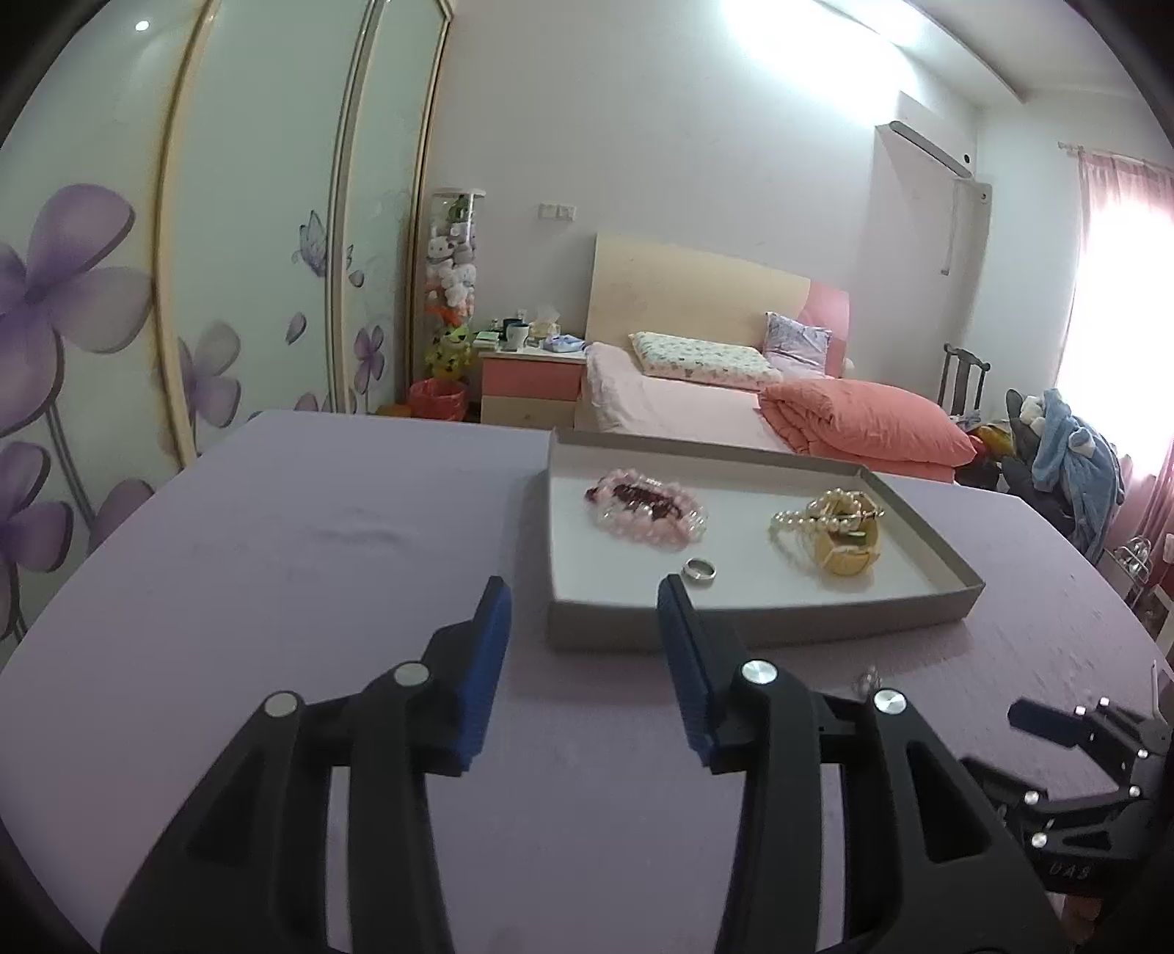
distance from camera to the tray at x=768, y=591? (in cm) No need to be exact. About 27cm.
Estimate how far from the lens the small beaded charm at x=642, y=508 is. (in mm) About 321mm.
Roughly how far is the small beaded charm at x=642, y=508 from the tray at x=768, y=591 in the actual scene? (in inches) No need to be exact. About 4in.
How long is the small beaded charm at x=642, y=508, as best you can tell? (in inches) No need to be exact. About 4in.
